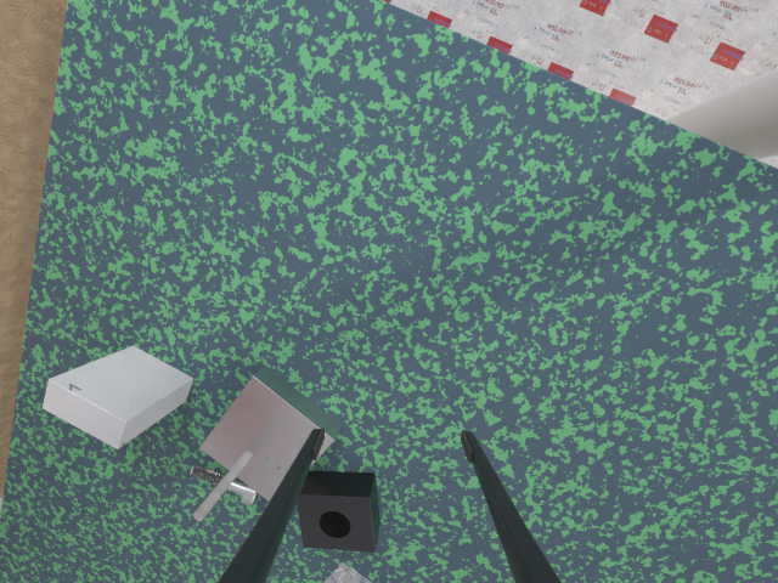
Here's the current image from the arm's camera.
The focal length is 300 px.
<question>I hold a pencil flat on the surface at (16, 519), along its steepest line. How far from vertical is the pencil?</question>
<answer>about 90 degrees</answer>
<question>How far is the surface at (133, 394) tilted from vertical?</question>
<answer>about 0 degrees</answer>
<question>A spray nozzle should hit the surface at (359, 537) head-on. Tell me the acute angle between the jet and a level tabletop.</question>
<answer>about 90 degrees</answer>
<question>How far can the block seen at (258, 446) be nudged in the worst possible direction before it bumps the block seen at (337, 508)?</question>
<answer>about 5mm</answer>
